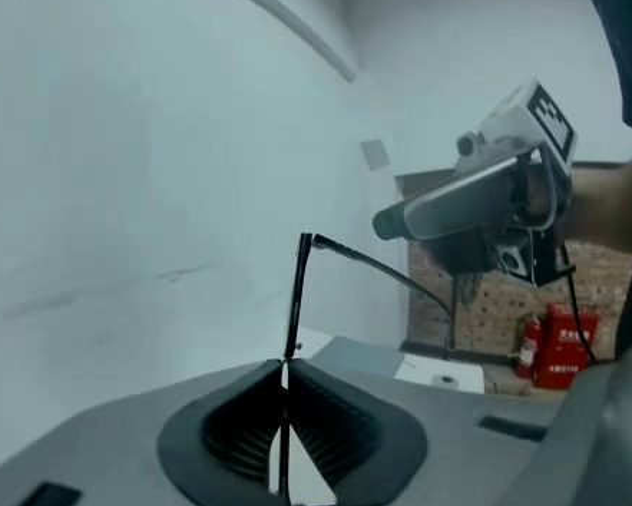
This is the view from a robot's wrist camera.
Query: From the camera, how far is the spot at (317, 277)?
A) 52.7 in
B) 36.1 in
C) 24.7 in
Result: B
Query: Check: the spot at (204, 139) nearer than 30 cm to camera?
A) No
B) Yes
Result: A
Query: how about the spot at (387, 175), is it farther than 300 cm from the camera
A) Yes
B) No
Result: B
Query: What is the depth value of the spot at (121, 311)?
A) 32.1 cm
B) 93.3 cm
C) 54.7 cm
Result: A
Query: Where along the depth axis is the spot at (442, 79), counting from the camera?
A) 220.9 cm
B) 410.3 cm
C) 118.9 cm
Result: C
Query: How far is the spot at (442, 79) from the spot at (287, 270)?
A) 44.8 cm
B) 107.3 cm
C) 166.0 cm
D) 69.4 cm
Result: C
